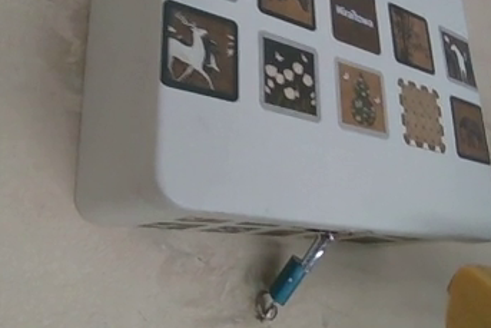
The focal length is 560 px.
Centering the claw on the metal hasp means moving it 1.5 in right and 7.0 in down.
The side-to-side move that centers the gripper on the white box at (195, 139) is 0.1 in left.
The approach depth from the fingertips to the metal hasp is about 6.6 in.
